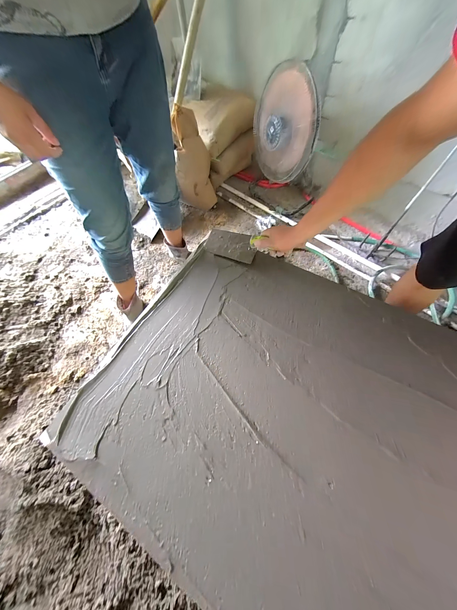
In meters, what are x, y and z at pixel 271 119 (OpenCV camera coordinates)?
(0.201, -0.861, 0.936)

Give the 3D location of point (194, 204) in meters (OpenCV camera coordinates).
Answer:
(-0.216, -0.628, 1.263)

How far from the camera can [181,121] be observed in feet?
3.071

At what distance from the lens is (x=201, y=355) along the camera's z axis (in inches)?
21.17

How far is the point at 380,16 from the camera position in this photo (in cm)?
70.5

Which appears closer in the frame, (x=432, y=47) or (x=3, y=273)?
(x=432, y=47)

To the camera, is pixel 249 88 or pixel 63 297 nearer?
pixel 63 297

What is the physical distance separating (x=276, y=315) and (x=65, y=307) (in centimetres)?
107.7

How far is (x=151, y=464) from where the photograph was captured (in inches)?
17.50

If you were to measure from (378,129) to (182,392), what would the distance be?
0.628m

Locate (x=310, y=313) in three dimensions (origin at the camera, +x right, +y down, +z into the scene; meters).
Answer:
(0.240, 0.024, 0.591)

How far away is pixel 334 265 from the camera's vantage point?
104.0 cm

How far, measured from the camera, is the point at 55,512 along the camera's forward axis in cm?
62.6

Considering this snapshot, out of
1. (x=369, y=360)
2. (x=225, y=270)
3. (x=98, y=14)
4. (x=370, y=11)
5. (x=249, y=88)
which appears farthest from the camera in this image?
(x=249, y=88)

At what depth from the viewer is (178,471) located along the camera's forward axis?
441 mm

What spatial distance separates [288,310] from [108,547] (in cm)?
87.7

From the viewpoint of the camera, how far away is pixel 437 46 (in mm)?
667

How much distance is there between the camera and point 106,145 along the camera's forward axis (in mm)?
506

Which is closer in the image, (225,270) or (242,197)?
(225,270)

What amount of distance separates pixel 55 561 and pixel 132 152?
1247mm

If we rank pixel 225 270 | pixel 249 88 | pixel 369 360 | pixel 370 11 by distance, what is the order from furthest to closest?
pixel 249 88
pixel 370 11
pixel 225 270
pixel 369 360

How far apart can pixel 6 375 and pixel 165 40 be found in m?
1.716

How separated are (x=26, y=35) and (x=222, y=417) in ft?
2.553
